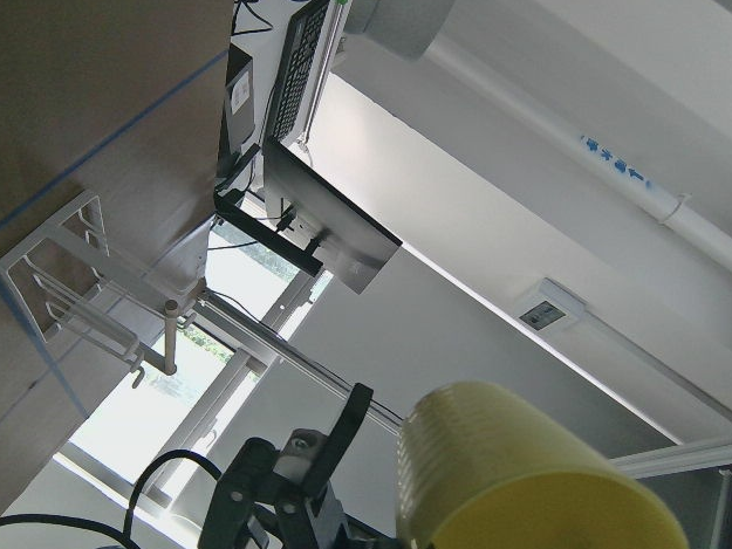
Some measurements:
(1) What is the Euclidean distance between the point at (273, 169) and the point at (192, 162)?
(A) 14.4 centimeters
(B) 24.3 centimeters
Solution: (B) 24.3 centimeters
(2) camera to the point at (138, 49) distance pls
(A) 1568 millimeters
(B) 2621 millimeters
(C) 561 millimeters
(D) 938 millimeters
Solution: (C) 561 millimeters
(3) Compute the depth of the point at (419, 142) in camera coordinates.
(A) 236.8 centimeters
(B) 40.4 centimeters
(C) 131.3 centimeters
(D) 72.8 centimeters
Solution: (A) 236.8 centimeters
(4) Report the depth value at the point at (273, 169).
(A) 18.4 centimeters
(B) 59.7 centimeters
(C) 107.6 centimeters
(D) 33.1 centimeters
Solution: (C) 107.6 centimeters
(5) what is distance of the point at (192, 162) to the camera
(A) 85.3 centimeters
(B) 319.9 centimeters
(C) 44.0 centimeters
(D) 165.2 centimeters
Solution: (A) 85.3 centimeters
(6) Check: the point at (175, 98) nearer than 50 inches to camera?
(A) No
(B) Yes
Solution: (B) Yes
